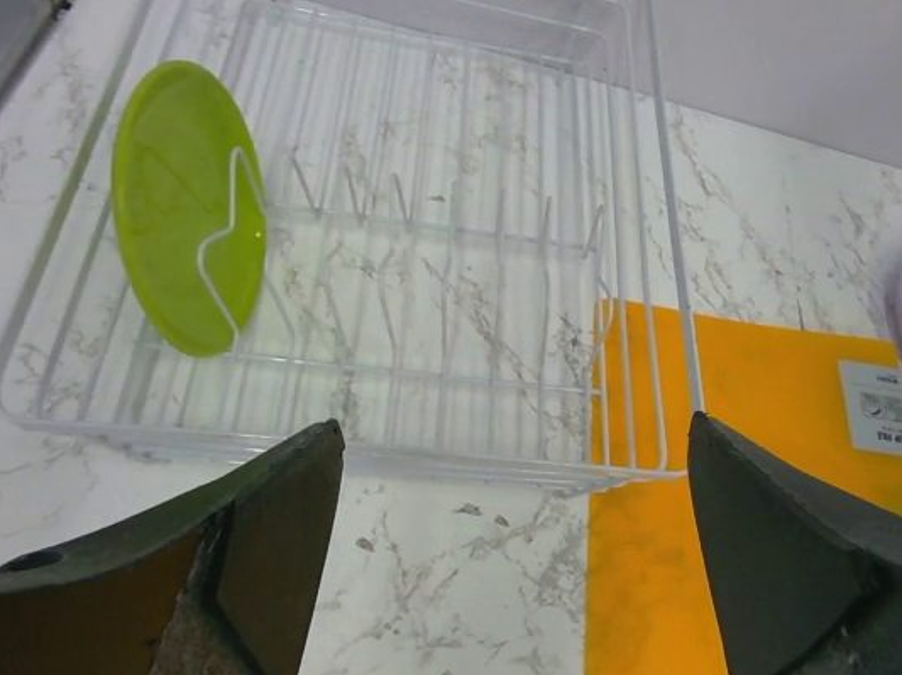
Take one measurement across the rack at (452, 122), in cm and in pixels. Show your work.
Actual span ≈ 40.2 cm
Opposite edges: (55, 218), (642, 218)
Span in pixels = 642 − 55 = 587 px
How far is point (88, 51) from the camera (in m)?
0.470
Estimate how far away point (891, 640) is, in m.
0.067
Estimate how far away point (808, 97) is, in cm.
57.6
